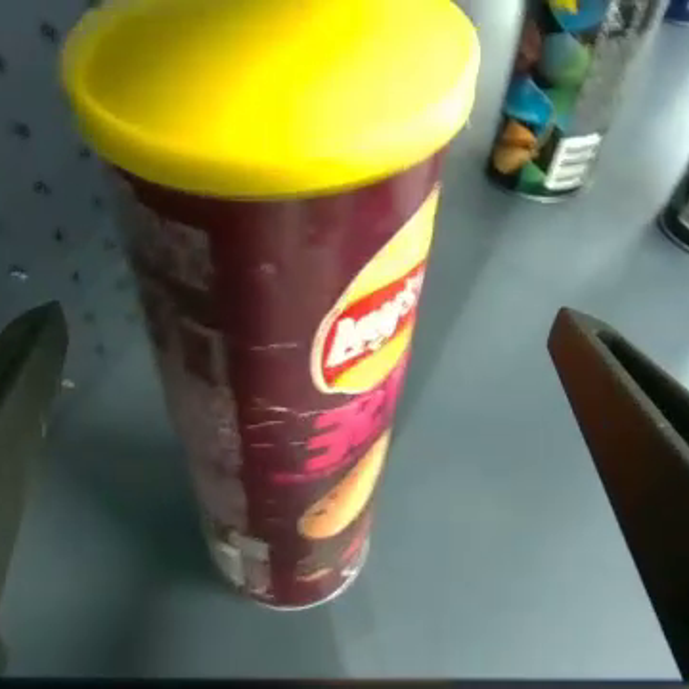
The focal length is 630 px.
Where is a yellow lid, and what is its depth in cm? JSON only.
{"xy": [251, 98], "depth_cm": 9.6}
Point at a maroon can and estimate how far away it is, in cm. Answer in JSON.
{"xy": [280, 280], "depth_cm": 10.8}
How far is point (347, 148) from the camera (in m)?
0.091
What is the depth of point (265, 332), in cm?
11.9
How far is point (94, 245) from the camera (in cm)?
30.0
